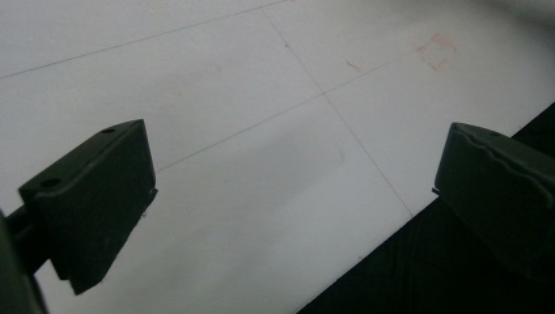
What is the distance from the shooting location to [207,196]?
6.39 inches

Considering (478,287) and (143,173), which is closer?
(143,173)

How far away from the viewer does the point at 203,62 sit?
0.198 metres

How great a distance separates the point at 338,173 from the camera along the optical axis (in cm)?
18.9

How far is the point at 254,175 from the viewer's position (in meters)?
0.174

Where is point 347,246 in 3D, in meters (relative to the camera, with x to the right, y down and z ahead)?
(0.043, 0.055, 0.171)

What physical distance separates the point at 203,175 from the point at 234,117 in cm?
4.5

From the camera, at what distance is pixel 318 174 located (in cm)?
18.5

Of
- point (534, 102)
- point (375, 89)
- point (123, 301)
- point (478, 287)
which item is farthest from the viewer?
point (534, 102)

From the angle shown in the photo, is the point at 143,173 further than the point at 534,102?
No

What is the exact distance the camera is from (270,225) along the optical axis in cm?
16.5

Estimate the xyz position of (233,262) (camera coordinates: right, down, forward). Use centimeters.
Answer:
(-2.3, 5.7, 15.2)

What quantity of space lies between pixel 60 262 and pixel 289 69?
18.7cm

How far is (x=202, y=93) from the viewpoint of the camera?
0.617 feet

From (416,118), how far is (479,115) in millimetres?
67

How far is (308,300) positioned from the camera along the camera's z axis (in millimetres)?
154

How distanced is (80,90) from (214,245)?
4.82 inches

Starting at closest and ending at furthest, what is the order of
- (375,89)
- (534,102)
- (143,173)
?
(143,173)
(375,89)
(534,102)

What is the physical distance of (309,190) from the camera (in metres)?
0.180

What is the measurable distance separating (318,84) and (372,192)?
89mm

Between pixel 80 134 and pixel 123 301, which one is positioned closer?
pixel 123 301

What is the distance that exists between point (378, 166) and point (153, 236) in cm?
15.0

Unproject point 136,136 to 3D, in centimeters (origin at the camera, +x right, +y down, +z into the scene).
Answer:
(-3.9, -0.5, 7.8)
